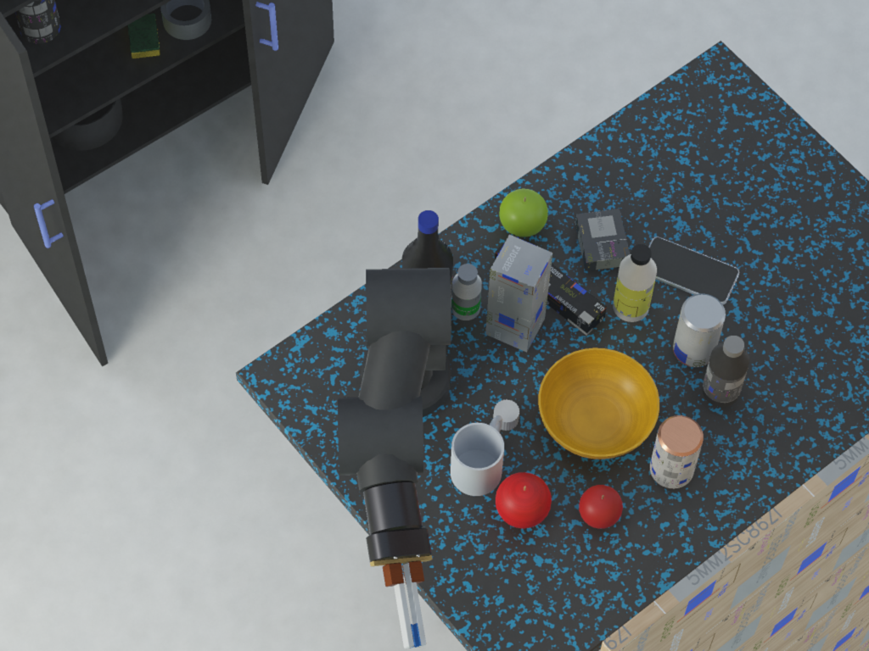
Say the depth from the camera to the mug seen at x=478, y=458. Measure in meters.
3.23 m
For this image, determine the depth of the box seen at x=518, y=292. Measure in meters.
3.18 m
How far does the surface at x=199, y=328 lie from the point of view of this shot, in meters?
4.30 m
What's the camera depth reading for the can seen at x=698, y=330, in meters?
3.21 m
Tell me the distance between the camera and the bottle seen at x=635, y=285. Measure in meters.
3.25 m
